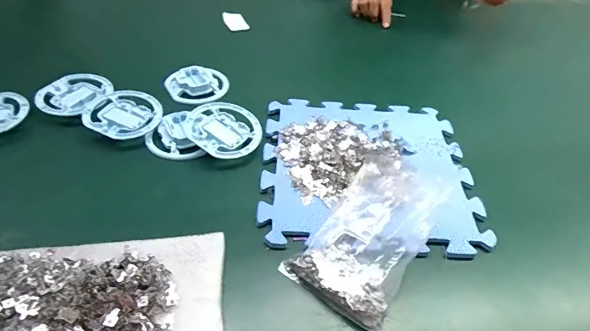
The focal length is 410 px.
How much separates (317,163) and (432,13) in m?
0.676

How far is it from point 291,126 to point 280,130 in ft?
0.061

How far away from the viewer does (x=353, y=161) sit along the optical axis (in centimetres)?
56.7

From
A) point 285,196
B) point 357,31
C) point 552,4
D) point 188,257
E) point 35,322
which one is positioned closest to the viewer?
point 35,322

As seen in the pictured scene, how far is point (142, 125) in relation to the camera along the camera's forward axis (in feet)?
2.060

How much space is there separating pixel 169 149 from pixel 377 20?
602 mm

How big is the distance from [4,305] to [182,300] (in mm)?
167

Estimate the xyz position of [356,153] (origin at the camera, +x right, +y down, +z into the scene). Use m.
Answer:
(0.088, -0.018, 0.583)

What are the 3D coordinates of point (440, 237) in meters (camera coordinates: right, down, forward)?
(0.173, 0.086, 0.491)

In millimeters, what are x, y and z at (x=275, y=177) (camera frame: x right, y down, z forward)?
(-26, 16, 557)

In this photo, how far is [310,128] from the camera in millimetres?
630

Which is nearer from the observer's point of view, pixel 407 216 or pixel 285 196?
pixel 407 216

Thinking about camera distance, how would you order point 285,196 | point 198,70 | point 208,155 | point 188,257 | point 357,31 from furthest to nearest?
point 357,31
point 198,70
point 208,155
point 285,196
point 188,257

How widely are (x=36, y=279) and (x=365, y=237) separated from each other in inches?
13.54

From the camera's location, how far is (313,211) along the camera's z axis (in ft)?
1.691

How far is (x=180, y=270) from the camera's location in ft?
1.461

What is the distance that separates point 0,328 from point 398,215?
409mm

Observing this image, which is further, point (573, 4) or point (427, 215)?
point (573, 4)

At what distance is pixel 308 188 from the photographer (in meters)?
0.539

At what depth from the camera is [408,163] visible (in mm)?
583

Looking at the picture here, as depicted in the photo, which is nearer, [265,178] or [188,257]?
[188,257]

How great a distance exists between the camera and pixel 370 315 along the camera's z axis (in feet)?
1.347

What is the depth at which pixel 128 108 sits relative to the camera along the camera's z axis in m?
0.667
